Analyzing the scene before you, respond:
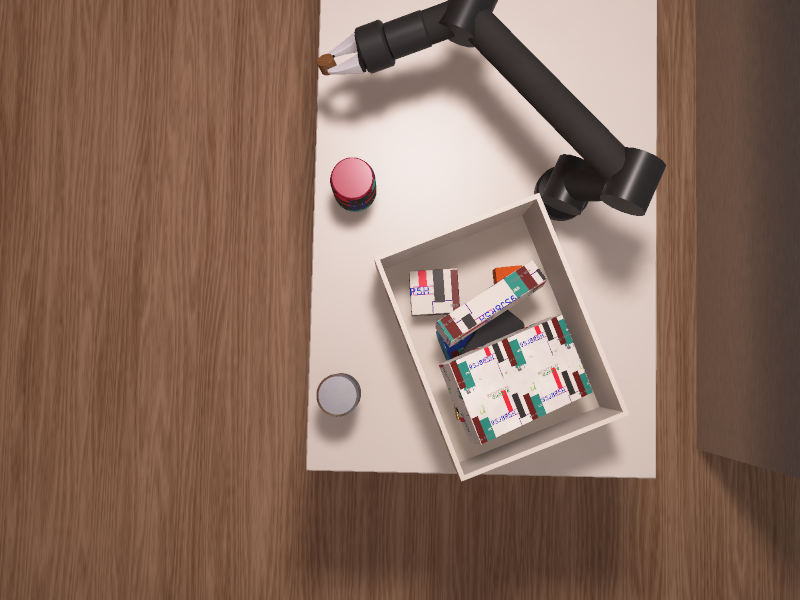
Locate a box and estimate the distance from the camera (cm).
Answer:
(490, 303), 148.8 cm

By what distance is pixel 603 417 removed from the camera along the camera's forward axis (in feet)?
4.798

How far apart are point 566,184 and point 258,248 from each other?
3.582 feet

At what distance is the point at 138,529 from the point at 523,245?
1350 millimetres

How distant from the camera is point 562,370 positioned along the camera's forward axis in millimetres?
1501

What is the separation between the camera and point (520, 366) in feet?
4.855

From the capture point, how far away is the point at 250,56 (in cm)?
239.7

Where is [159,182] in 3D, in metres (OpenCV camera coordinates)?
(-0.657, -0.321, 2.370)

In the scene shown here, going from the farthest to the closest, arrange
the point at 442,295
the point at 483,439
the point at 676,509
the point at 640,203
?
the point at 676,509
the point at 442,295
the point at 483,439
the point at 640,203

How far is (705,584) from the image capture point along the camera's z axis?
7.548ft

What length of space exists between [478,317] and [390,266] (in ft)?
0.741

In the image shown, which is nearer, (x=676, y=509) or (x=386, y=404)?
(x=386, y=404)

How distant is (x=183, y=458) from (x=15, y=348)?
0.543 meters

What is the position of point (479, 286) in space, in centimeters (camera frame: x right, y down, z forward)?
(14.9, -2.5, 162.1)

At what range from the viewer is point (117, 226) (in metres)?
2.361

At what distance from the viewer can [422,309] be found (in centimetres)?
156.8

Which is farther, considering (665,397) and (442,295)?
(665,397)

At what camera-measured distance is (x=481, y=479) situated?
231.8 cm
